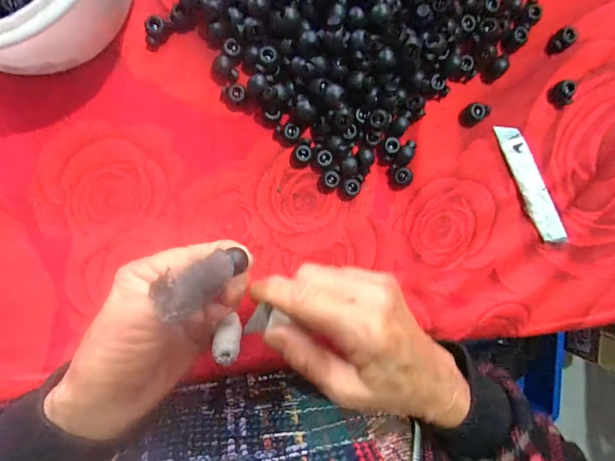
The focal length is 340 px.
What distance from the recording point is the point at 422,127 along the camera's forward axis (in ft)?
0.90

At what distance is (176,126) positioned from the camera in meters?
0.26

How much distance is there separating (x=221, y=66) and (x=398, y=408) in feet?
0.83

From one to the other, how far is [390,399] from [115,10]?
0.30m

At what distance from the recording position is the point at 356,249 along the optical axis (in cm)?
27.6

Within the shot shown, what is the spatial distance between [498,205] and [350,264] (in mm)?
128

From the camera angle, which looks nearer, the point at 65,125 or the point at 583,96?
the point at 65,125

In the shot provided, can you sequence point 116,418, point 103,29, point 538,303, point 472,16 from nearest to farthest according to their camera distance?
point 116,418 → point 103,29 → point 472,16 → point 538,303

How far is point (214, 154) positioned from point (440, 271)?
20.0 centimetres

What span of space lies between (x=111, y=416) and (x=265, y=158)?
0.19 m

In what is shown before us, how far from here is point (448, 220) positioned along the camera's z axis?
272 millimetres

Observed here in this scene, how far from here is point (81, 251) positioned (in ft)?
0.83

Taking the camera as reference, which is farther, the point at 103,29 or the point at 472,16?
the point at 472,16

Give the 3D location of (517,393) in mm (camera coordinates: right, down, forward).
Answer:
(146, 113, 238)

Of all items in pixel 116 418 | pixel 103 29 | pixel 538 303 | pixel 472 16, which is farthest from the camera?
pixel 538 303

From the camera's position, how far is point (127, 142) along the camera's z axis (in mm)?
257

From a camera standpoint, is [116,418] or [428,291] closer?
[116,418]

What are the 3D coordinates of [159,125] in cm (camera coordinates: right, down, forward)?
(-11.2, -7.9, 25.9)

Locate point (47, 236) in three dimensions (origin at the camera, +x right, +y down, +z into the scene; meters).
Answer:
(-0.191, 0.005, 0.252)

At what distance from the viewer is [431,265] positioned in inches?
10.79

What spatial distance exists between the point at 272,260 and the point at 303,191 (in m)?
0.06

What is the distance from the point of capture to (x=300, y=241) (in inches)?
10.68

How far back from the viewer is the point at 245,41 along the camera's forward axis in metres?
0.24
